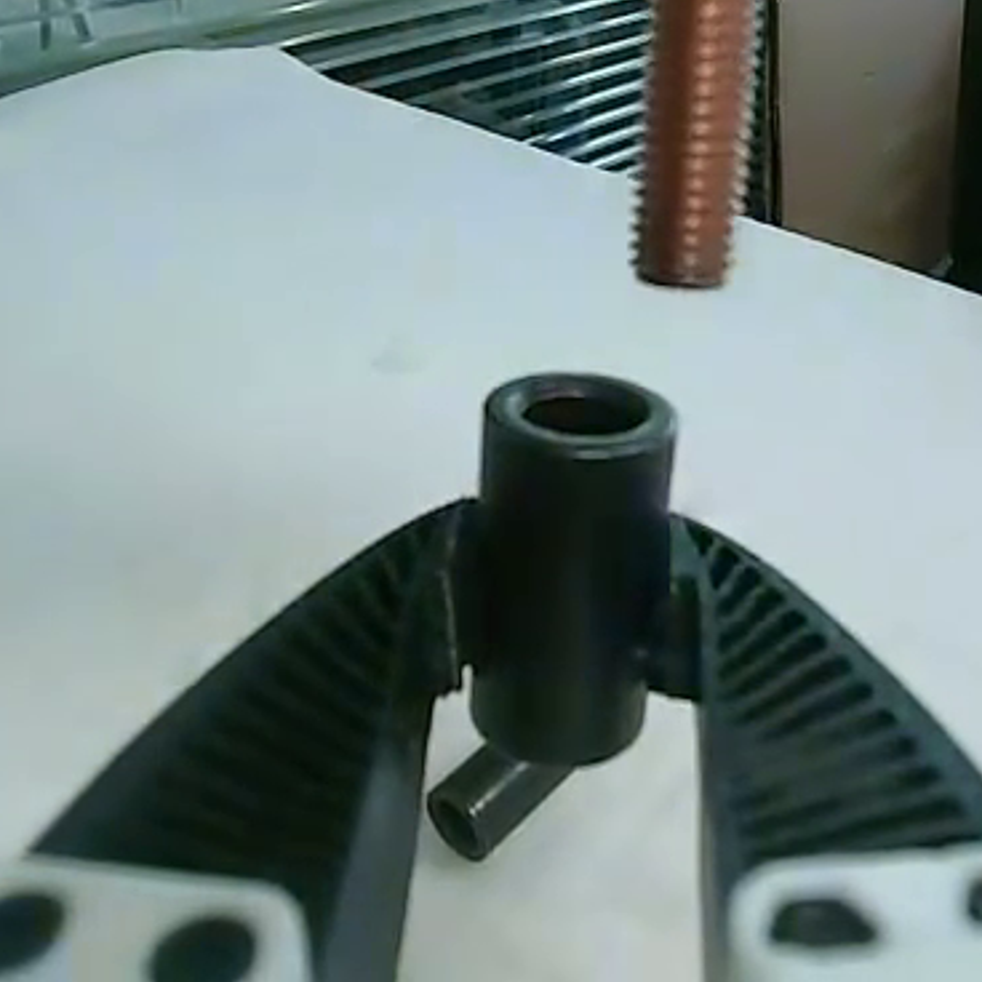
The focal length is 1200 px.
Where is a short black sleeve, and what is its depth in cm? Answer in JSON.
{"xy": [577, 532], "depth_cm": 12.6}
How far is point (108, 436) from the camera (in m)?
0.41
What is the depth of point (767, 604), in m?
0.12
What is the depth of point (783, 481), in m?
0.40
